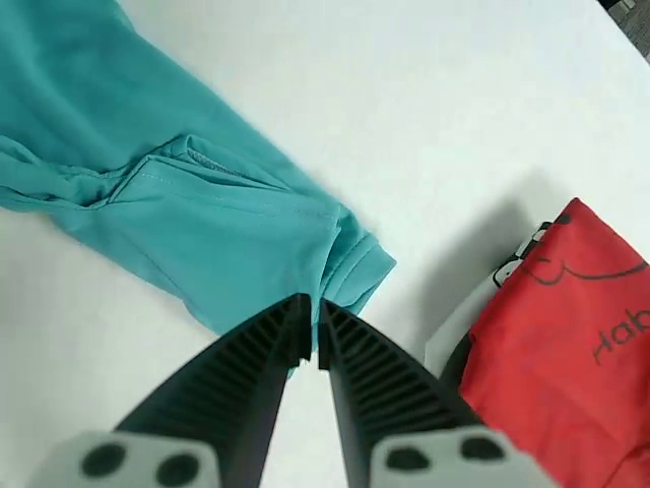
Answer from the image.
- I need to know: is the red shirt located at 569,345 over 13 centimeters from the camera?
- yep
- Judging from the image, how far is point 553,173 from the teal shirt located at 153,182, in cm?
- approximately 26.7 centimeters
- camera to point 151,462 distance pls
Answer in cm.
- approximately 7.1 centimeters
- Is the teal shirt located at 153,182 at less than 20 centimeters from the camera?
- nope
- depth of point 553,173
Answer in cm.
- approximately 32.6 centimeters
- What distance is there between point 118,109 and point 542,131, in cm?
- approximately 27.8 centimeters
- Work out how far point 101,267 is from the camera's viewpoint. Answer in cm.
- approximately 26.9 centimeters
